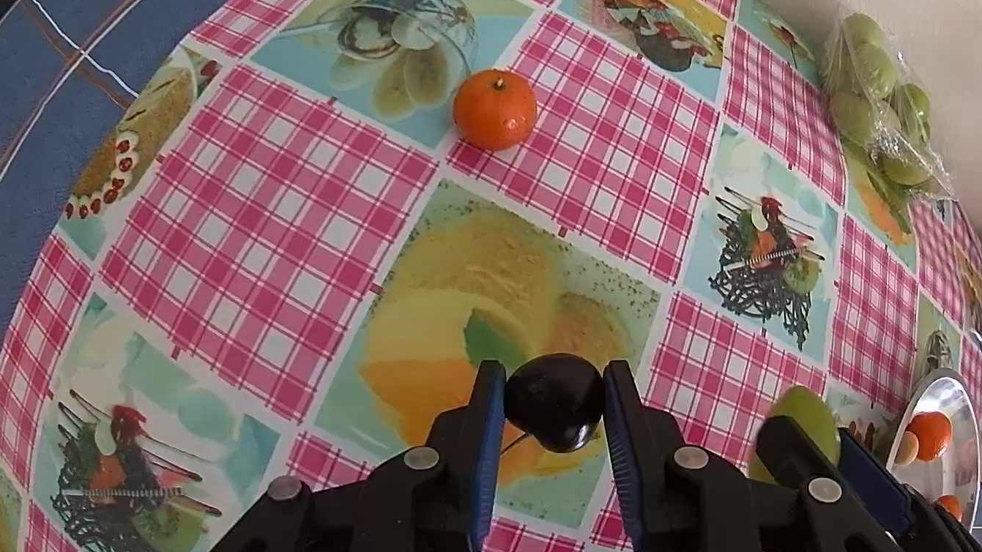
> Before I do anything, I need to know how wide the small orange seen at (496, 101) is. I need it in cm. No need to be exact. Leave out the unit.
4
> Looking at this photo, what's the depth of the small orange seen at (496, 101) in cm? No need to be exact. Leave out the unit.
18
